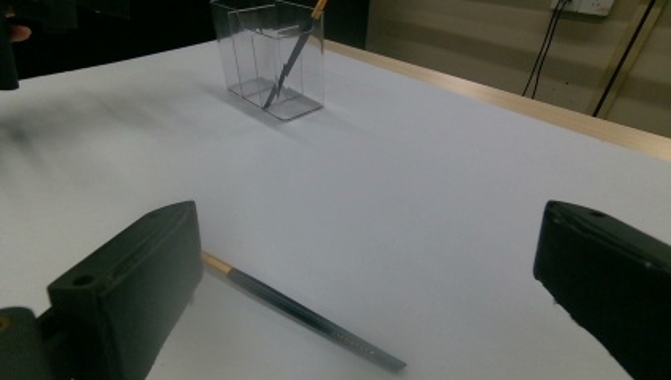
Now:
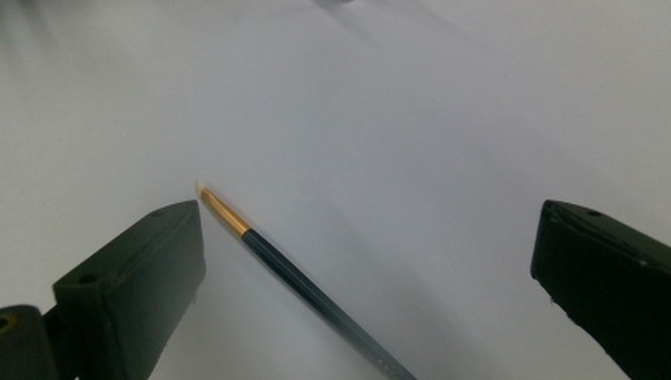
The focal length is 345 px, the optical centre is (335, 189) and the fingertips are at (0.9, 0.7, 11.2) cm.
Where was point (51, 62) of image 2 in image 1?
[46, 182]
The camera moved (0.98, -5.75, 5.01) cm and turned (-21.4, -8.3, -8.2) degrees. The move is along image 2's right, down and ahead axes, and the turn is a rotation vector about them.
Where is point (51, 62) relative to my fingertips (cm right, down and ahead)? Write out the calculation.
Same point in image 1: (46, 182)
Lens distortion: small
Without the rotation = (46, 182) rotated by (21.4, 8.3, 8.2) degrees = (112, 15)
Shift in x = 112 - 51 = 61 px
Pixels from centre = 112 - 335 = -223 px
Depth = (focal length * move right - pixels from centre * move ahead) / shift = (345 * 0.98 - (-223) * 5.01) / 61 = (338.1 - (-1117.23)) / 61 = 1455.33 / 61 = 23.9 cm
Right of the camera: about -19.9 cm
Down from the camera: about -8.9 cm
From the fingertips = (right, down, depth) - fingertips = (-19.9, -8.9, 23.9) - (0.9, 0.7, 11.2) = (-20.8, -9.6, 12.7) cm
Between the fingers? no
